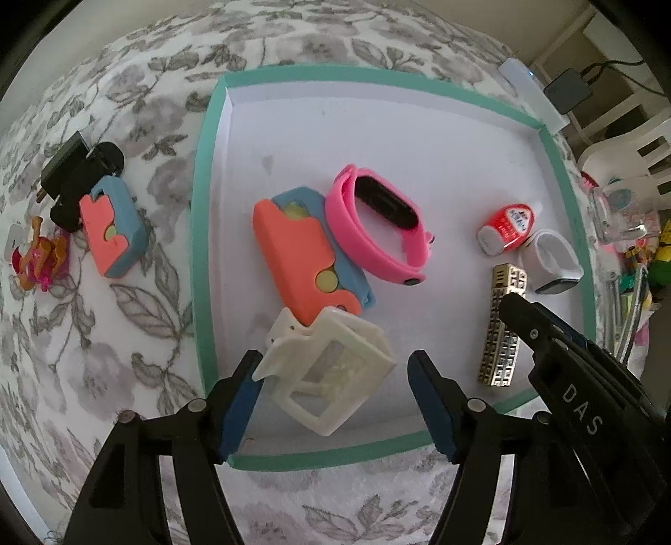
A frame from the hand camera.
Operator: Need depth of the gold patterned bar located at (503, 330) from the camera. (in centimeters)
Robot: 13.1
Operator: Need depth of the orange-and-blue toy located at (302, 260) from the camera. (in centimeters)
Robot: 11.4
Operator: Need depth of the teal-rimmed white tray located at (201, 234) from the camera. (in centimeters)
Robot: 10.9
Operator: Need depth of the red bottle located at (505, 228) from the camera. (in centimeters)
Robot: 13.2
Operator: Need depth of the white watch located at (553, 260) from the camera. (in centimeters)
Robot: 16.1
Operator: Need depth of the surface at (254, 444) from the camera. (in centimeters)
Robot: 12.2
